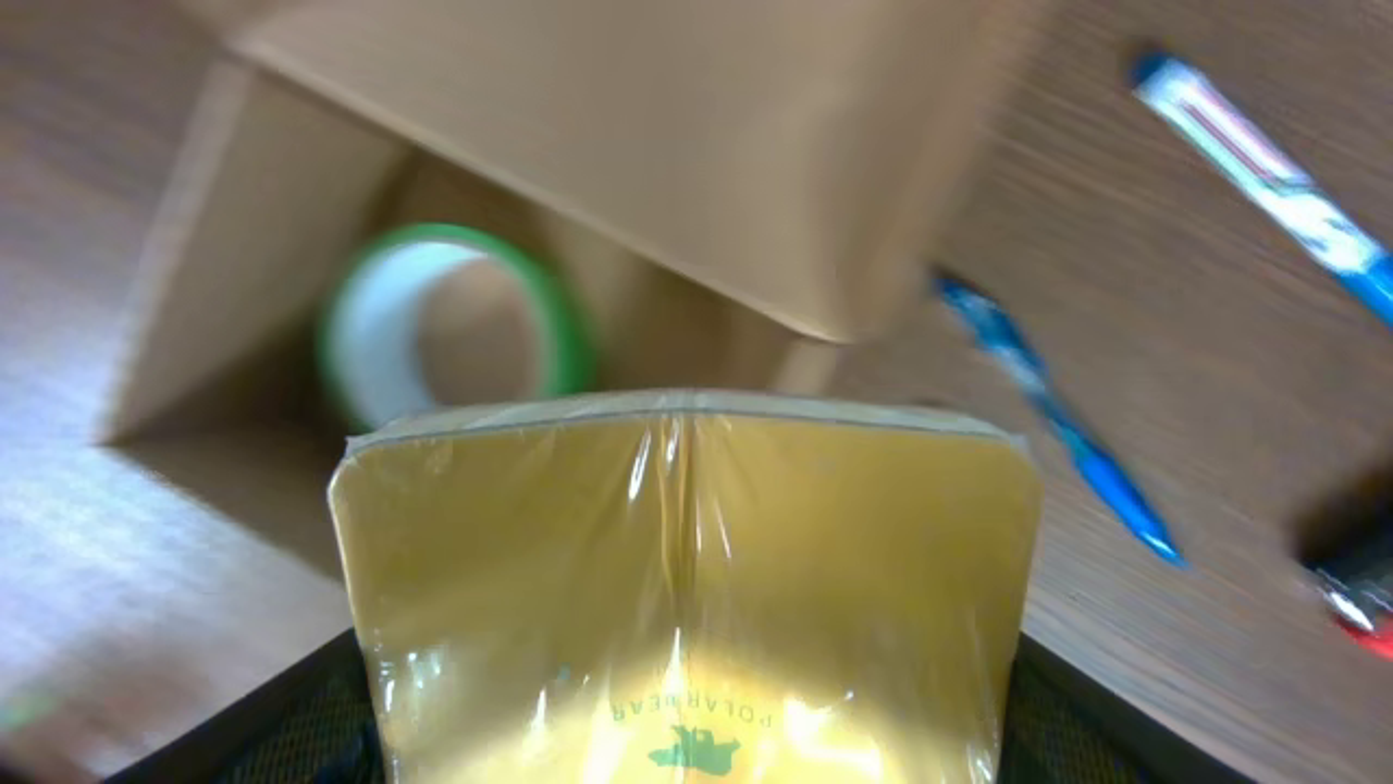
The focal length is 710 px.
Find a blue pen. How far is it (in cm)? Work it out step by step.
Position in the image: (1004, 345)
Edges: (950, 276), (1176, 564)
Apparent size = √((1176 − 950)² + (564 − 276)²) = 366 px
Actual size ≈ 14.5 cm
Distance = focal length × actual size / apparent size = 710 × 14.5 / 366 = 28.1 cm
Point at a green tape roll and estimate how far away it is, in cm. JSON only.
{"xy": [371, 327], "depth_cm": 28.1}
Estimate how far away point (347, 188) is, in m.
0.27
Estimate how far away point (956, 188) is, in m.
0.28
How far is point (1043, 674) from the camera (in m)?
0.08
